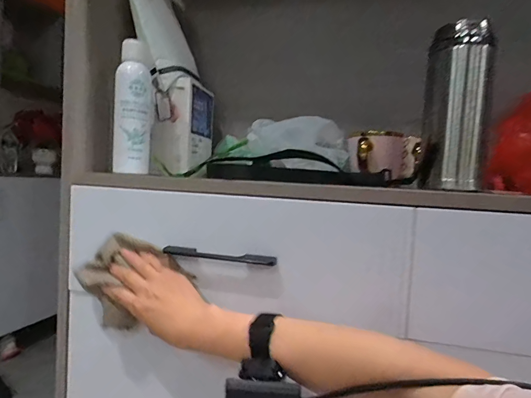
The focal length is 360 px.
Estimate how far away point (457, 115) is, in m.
0.438
